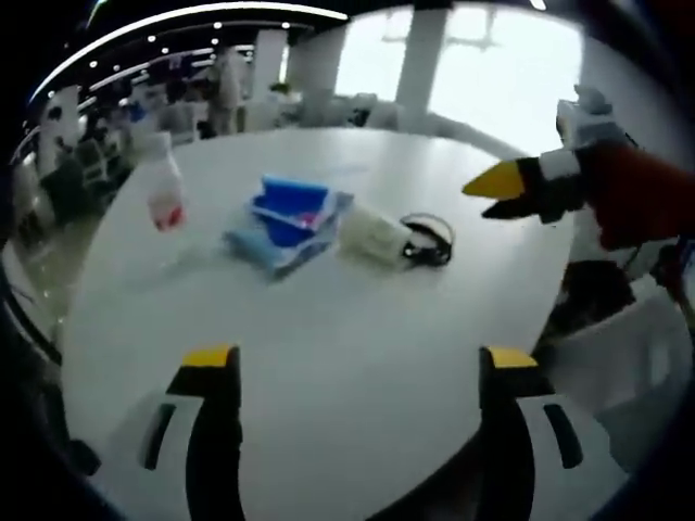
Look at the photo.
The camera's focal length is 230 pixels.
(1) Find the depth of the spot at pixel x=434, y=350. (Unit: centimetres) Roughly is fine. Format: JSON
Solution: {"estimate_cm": 23}
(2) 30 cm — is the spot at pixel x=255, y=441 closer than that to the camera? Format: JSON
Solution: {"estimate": true}
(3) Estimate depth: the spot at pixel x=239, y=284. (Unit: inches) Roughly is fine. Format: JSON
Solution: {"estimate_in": 10}
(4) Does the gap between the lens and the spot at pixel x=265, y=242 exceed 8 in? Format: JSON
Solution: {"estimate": true}
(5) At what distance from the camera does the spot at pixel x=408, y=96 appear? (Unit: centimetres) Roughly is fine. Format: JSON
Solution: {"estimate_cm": 247}
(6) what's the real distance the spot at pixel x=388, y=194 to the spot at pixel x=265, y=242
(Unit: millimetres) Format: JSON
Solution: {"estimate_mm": 311}
